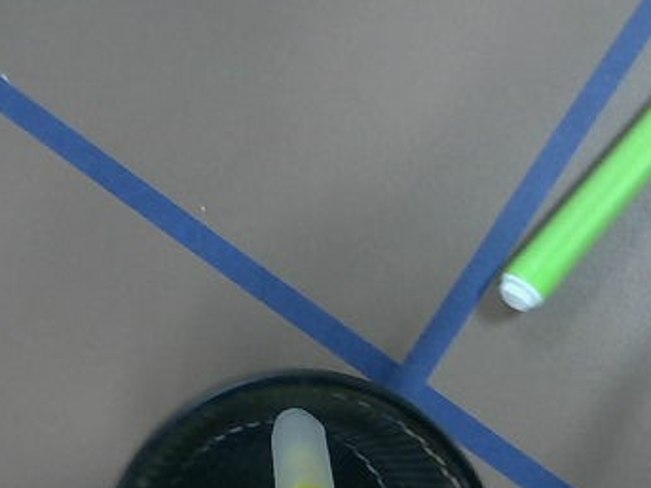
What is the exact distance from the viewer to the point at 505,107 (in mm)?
324

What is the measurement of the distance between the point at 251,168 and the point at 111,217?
5.1 cm

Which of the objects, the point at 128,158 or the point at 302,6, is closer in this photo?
the point at 128,158

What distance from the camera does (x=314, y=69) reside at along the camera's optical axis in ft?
1.05

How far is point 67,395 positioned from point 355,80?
5.84 inches

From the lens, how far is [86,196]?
0.980ft

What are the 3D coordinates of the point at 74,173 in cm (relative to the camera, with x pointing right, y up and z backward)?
(-8.6, 2.4, -30.0)

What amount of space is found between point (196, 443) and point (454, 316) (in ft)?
0.33

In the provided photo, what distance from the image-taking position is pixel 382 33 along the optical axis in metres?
0.33

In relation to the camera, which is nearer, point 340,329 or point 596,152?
point 340,329

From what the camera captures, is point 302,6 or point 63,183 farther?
point 302,6

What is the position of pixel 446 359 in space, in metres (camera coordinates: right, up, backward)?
(0.041, -0.039, -0.299)

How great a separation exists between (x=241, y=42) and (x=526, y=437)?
16.9 centimetres

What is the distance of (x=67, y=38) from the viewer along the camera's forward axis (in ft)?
1.02

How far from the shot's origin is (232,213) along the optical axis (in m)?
0.30

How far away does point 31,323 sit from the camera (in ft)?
0.94

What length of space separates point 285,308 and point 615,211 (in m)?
0.12

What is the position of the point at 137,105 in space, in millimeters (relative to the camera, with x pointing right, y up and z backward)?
(-65, 48, -309)

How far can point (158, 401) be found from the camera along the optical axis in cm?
28.5

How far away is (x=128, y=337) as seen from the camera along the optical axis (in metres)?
0.29

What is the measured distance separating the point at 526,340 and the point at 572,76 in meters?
0.10
